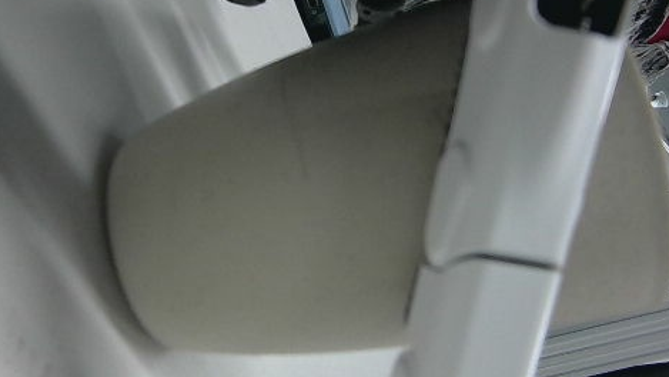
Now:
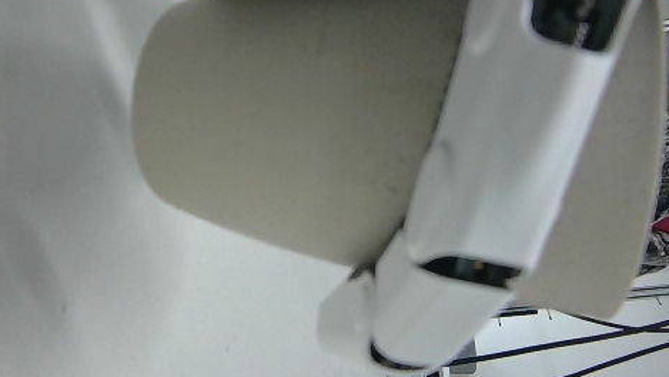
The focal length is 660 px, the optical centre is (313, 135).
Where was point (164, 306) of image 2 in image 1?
hidden
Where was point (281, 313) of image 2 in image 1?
hidden
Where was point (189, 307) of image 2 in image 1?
hidden
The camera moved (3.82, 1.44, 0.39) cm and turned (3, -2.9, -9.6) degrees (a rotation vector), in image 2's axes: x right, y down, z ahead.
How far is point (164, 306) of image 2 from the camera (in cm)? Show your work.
In image 1: hidden, so can't triangulate
Estimated depth ~ 23.3 cm
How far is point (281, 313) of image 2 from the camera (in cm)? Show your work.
In image 1: hidden, so can't triangulate
Estimated depth ~ 36.5 cm
